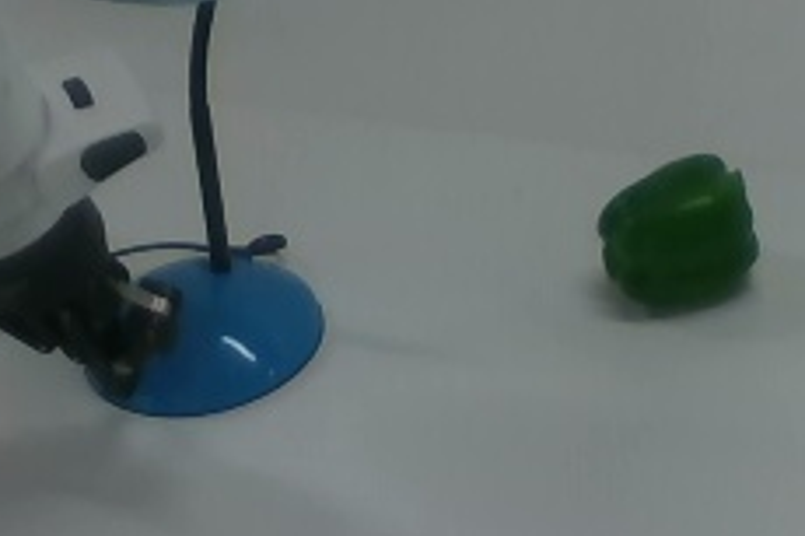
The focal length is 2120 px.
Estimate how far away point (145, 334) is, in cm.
108.0
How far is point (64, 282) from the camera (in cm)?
103.8
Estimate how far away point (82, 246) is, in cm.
103.9
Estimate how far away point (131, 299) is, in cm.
107.2
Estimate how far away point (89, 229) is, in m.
1.043
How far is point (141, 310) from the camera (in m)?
1.076
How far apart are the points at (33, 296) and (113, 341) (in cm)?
9.8
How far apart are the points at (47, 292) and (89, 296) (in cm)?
3.4
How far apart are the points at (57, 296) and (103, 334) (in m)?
0.071
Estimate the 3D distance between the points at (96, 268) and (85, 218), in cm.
2.7
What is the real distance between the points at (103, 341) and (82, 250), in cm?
8.3
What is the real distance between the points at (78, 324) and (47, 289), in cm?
4.7
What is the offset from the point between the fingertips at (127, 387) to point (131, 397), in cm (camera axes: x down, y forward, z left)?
0.5, -1.1, -0.3
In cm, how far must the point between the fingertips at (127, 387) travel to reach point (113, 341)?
5.2
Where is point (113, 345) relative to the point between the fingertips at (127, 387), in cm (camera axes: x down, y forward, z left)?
-2.6, -4.6, 0.2
